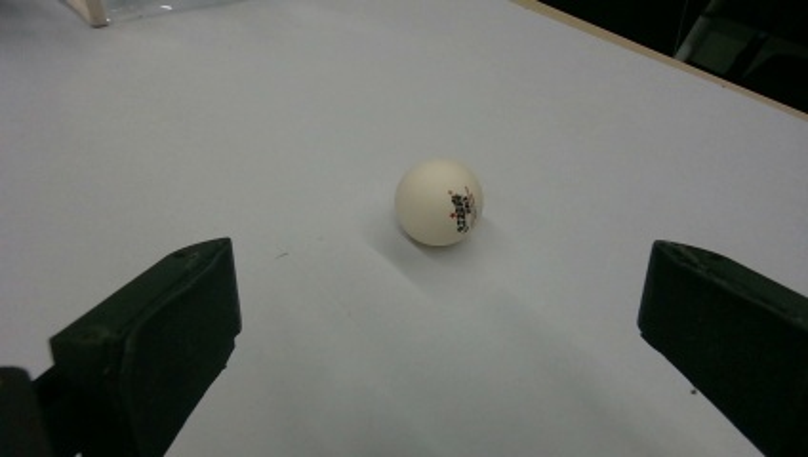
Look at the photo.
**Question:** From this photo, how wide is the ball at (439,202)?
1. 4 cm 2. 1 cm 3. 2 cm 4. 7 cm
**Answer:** 1. 4 cm

